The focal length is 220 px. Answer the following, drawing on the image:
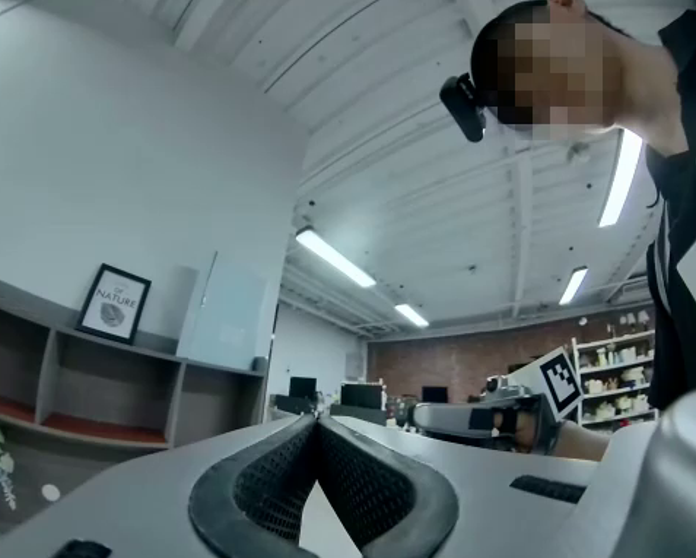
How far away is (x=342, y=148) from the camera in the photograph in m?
1.628

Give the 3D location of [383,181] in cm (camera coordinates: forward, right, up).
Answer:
(191.8, 31.9, 85.2)

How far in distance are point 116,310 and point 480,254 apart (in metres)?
3.352

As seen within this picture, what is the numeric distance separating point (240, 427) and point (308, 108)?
1835 millimetres

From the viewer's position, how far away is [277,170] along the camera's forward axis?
111.1 centimetres

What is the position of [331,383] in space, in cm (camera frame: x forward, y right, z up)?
(425.3, -28.8, -216.2)

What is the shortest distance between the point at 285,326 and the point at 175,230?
335.7 cm

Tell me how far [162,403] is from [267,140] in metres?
1.320

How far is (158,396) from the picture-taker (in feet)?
1.366

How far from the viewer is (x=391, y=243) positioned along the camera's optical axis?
2670 mm

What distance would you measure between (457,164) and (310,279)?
2.394 m

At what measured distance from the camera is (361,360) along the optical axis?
204.03 inches

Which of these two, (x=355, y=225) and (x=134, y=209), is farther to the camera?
(x=355, y=225)

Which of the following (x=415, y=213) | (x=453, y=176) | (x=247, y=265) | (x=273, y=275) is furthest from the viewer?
(x=415, y=213)

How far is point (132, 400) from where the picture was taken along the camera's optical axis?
0.355 meters

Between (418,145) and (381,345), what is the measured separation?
4690 millimetres

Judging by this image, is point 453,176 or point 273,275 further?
point 453,176

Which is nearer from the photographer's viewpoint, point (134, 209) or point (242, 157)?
point (134, 209)

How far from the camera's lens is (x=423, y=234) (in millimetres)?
2511

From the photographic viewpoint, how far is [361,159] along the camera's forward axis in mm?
1723

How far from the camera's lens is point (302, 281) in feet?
11.073

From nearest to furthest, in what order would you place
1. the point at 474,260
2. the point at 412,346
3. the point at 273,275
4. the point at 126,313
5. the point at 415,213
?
the point at 126,313 < the point at 273,275 < the point at 415,213 < the point at 474,260 < the point at 412,346

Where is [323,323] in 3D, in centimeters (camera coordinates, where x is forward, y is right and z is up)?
(454.1, -50.9, -93.3)
